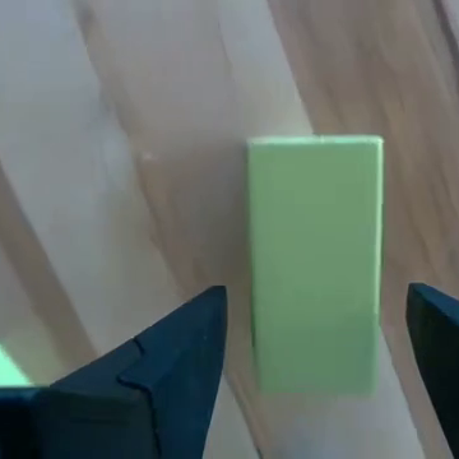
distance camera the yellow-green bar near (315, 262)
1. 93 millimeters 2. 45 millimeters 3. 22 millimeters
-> 1. 93 millimeters
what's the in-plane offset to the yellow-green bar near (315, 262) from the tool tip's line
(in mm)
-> 3 millimeters to the left / 17 millimeters up
